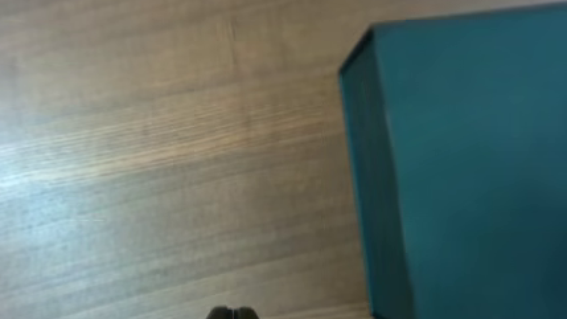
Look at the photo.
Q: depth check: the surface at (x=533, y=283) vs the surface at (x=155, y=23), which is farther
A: surface at (x=155, y=23)
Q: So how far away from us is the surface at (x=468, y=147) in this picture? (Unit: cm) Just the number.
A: 24.4
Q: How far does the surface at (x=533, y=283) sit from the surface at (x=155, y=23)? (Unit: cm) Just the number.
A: 29.5
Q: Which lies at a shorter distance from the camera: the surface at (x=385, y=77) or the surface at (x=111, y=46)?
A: surface at (x=385, y=77)
